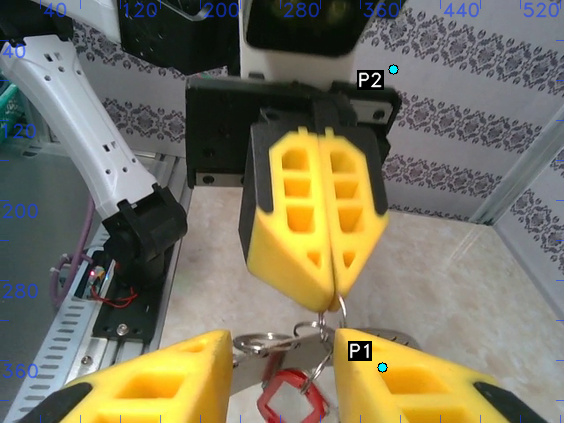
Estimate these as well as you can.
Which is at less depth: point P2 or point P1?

point P1

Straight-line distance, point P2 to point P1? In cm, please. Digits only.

67.0

